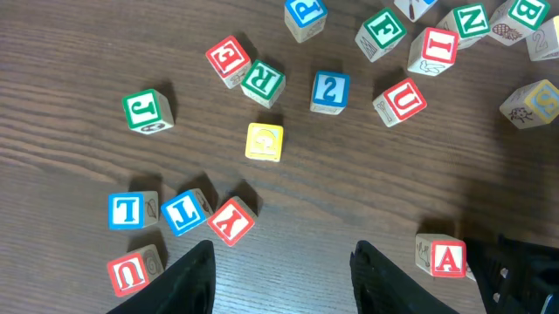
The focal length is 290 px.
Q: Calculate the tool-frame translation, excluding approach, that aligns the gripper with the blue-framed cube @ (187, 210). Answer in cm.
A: Left: 8 cm, down: 7 cm.
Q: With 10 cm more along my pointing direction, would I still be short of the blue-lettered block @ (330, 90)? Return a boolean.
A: True
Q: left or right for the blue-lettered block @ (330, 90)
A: Right.
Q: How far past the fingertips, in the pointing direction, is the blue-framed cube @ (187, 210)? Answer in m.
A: 0.13 m.
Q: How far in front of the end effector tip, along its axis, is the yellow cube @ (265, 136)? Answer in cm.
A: 16 cm.
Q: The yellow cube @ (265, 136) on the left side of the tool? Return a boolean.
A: True
